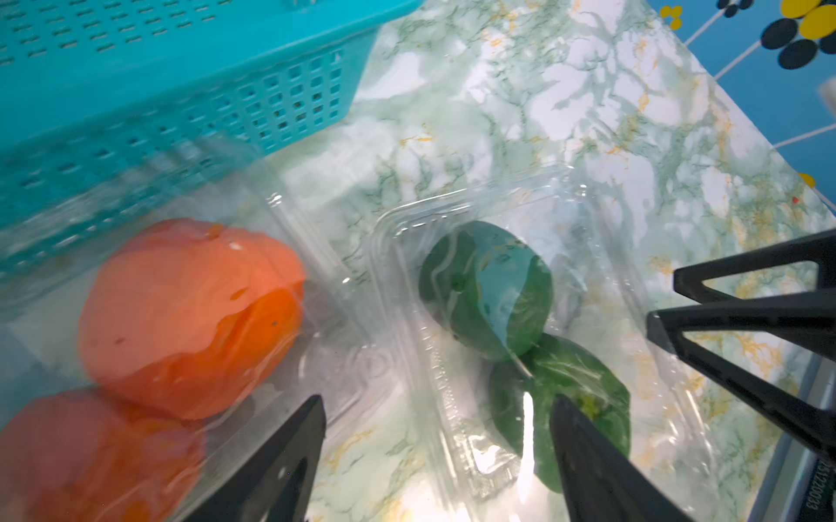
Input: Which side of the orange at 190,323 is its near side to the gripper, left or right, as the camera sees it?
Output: Right
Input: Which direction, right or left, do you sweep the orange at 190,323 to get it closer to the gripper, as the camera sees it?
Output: Right
